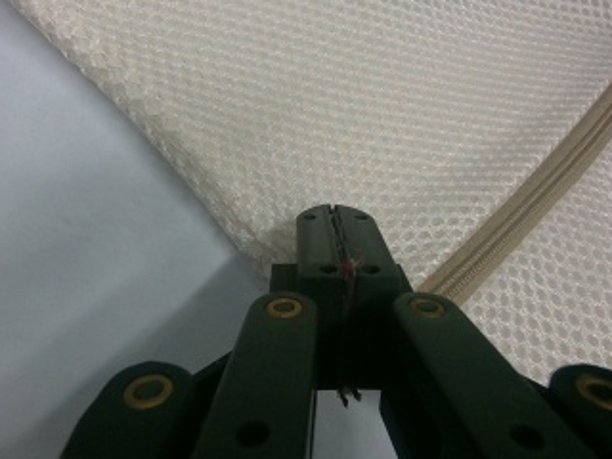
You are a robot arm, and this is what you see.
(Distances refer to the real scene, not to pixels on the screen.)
**distance point [412, 115] and point [611, 43]
Round it.**
11 centimeters

**How much larger is the depth of point [412, 115] than that of point [305, 326]? Round it.**
6 centimeters

**Along the viewing direction, how far away is point [287, 125]? Round it.**
11 centimeters

**Q: distance between point [530, 245] and point [371, 412]? Round it.**
7 centimeters

**What's the depth to point [611, 43]? Round it.**
17 centimeters

